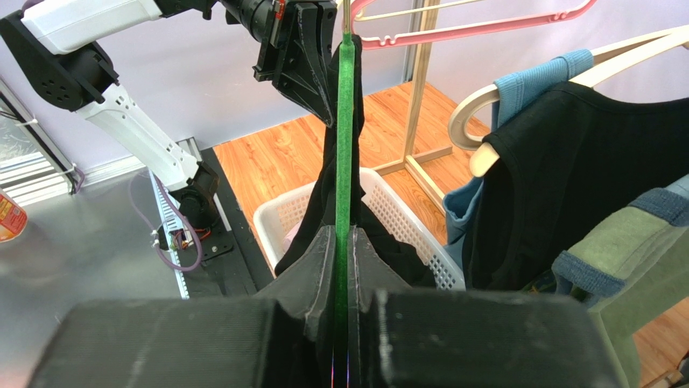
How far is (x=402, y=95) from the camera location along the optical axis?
3.569ft

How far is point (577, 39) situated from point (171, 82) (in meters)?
0.892

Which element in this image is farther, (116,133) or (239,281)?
(239,281)

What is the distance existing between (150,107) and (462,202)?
0.771 meters

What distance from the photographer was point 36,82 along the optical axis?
0.462 m

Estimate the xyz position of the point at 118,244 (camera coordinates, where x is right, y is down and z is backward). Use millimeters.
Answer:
(-465, 109, -723)

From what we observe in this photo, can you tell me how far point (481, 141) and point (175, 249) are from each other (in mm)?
627

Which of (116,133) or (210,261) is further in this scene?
(210,261)

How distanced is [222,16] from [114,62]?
9.92 inches

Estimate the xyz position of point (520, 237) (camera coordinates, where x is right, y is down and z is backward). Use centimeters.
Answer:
(19.6, 4.9, -37.6)

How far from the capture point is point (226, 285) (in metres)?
0.660

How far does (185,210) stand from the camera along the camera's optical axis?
665 millimetres

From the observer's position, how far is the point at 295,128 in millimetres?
983

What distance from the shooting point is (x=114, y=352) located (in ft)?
0.102

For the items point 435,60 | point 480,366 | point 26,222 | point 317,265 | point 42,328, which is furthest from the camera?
point 435,60

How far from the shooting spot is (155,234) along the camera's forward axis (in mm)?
733

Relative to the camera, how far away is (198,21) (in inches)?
30.07
